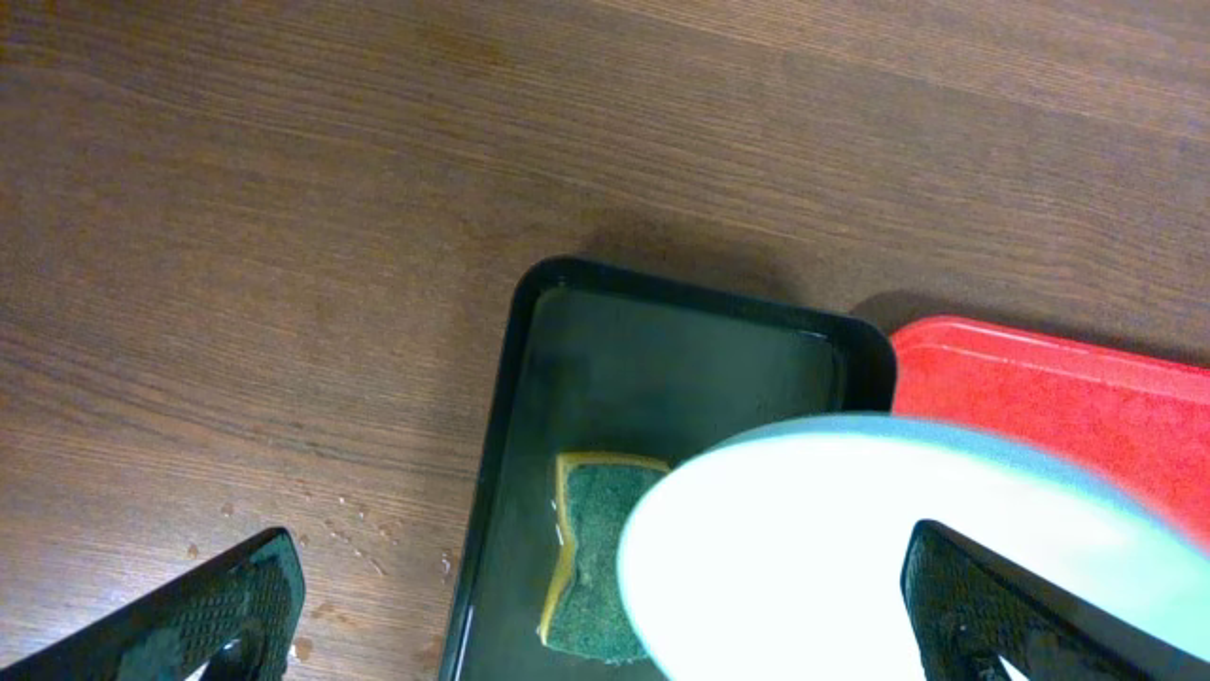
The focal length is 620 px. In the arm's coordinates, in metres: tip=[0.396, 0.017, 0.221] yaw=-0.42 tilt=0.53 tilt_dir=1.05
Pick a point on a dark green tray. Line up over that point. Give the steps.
Dark green tray: at (653, 366)
Going straight down, the gripper lands at: (577, 438)
Offset right in the picture: about 0.040 m
Offset up in the picture: about 0.039 m
Picture right, in the arm's axes = (cos(yaw), sin(yaw)) = (cos(-0.42), sin(-0.42)) = (0.913, -0.408)
Picture up, in the arm's axes = (-sin(yaw), cos(yaw)) = (0.408, 0.913)
Move = offset right * picture right + offset up * picture up = 0.040 * (0.913, -0.408) + 0.039 * (0.408, 0.913) = (0.052, 0.019) m
Target = tip + move = (0.396, 0.017) + (0.052, 0.019) = (0.448, 0.036) m
Length of the move = sqrt(0.052^2 + 0.019^2) = 0.055 m
Lined up already (within 0.02 m)? 0.055 >= 0.02, so no
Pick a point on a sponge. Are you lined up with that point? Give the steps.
Sponge: at (602, 481)
Going straight down, the gripper lands at: (577, 438)
Offset right in the picture: about 0.013 m
Offset up in the picture: about -0.018 m
Picture right, in the arm's axes = (cos(yaw), sin(yaw)) = (cos(-0.42), sin(-0.42)) = (0.913, -0.408)
Picture up, in the arm's axes = (-sin(yaw), cos(yaw)) = (0.408, 0.913)
Move = offset right * picture right + offset up * picture up = 0.013 * (0.913, -0.408) + (-0.018) * (0.408, 0.913) = (0.005, -0.022) m
Target = tip + move = (0.396, 0.017) + (0.005, -0.022) = (0.401, -0.005) m
Length of the move = sqrt(0.005^2 + (-0.022)^2) = 0.023 m
Lined up (within 0.02 m)? 0.023 >= 0.02, so no
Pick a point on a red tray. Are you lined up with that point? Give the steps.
Red tray: at (1106, 405)
Going straight down, the gripper lands at: (577, 438)
Offset right in the picture: about 0.302 m
Offset up in the picture: about 0.020 m
Picture right, in the arm's axes = (cos(yaw), sin(yaw)) = (cos(-0.42), sin(-0.42)) = (0.913, -0.408)
Picture up, in the arm's axes = (-sin(yaw), cos(yaw)) = (0.408, 0.913)
Move = offset right * picture right + offset up * picture up = 0.302 * (0.913, -0.408) + 0.020 * (0.408, 0.913) = (0.284, -0.105) m
Target = tip + move = (0.396, 0.017) + (0.284, -0.105) = (0.680, -0.088) m
Length of the move = sqrt(0.284^2 + (-0.105)^2) = 0.303 m
Lined up (within 0.02 m)? 0.303 >= 0.02, so no
